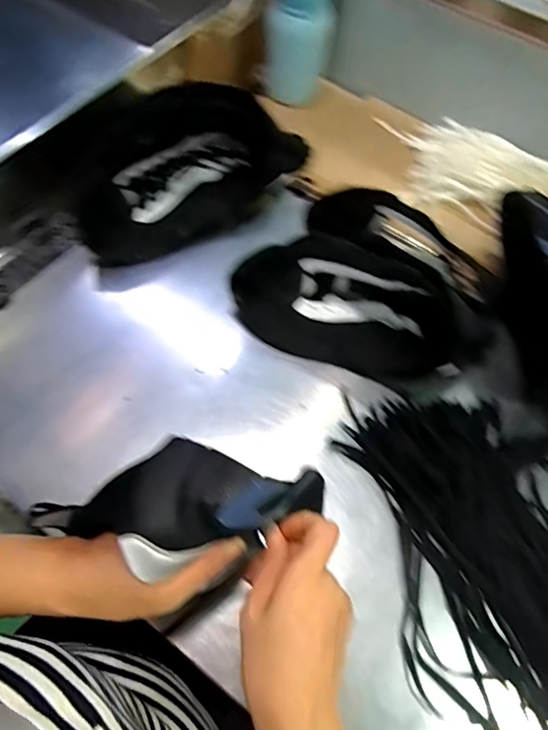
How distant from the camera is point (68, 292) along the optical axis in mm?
558

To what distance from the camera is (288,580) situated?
30.1 cm

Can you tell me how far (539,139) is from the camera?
0.71m

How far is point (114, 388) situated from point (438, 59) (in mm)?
653

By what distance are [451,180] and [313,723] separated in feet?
1.99

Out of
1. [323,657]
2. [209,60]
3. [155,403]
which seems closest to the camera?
[323,657]

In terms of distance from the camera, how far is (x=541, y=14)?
24.84 inches

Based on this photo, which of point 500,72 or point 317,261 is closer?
point 317,261

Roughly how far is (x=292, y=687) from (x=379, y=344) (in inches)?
13.87

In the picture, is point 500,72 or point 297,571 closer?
point 297,571

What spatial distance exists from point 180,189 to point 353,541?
451 mm

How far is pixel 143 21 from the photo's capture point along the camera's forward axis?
123.9 cm

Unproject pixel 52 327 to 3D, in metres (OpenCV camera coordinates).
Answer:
(-0.243, -0.041, 0.534)

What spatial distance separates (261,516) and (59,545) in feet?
0.48

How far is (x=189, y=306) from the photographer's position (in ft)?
1.81

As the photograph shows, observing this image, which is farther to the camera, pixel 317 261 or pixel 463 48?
pixel 463 48

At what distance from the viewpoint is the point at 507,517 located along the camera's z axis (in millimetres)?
431

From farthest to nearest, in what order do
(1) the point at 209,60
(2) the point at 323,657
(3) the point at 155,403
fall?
(1) the point at 209,60
(3) the point at 155,403
(2) the point at 323,657

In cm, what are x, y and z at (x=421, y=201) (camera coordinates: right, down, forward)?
(19.5, -21.7, 64.3)

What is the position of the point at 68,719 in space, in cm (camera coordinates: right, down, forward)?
(-10.1, 17.4, 23.8)

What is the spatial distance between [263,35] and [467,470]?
0.66 meters

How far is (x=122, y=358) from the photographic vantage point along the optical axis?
1.711 feet

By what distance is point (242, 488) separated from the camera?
0.32 meters
